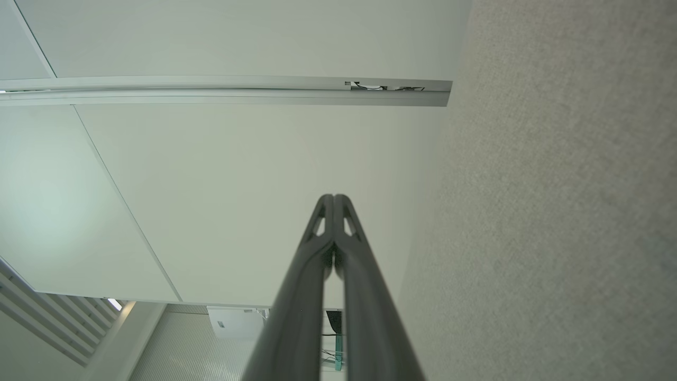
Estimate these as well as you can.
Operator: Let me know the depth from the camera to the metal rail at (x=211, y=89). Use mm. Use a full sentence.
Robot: The camera sees the metal rail at (x=211, y=89) at a depth of 652 mm.
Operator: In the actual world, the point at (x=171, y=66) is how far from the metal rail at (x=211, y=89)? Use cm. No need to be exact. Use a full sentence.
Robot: A straight line from the point at (x=171, y=66) to the metal rail at (x=211, y=89) would be 10 cm long.
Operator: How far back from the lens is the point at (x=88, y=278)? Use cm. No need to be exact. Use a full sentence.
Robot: Measured from the camera, the point at (x=88, y=278) is 114 cm away.
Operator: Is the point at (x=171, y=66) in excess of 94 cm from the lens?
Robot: No.
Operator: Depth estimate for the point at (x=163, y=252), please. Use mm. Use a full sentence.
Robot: Seen from the camera, the point at (x=163, y=252) lies at a depth of 1033 mm.
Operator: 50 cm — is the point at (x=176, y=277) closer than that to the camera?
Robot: No.
